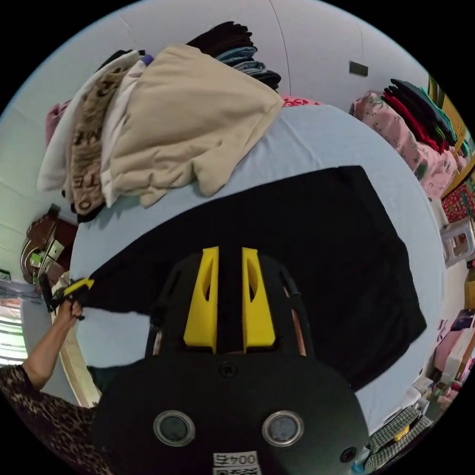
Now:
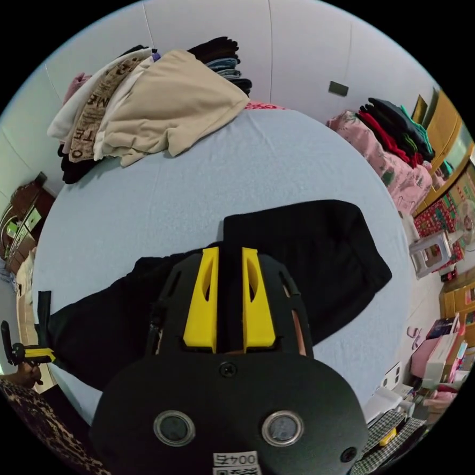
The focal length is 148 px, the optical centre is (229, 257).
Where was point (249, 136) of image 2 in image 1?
[295, 157]
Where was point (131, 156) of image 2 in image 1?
[152, 195]
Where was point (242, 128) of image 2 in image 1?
[283, 143]
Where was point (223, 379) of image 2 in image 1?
on the gripper
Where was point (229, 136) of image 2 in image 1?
[270, 156]
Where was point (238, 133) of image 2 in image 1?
[281, 152]
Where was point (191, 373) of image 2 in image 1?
on the gripper
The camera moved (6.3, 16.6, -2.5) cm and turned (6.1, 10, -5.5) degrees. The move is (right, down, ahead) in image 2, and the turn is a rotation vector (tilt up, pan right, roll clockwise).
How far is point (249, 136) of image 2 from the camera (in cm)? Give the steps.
In image 1: (295, 157)
Lens distortion: too large to triangulate
Depth by eye: about 34.8 cm
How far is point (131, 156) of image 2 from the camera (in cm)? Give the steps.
In image 1: (152, 195)
Lens distortion: too large to triangulate
Depth by eye: about 34.3 cm
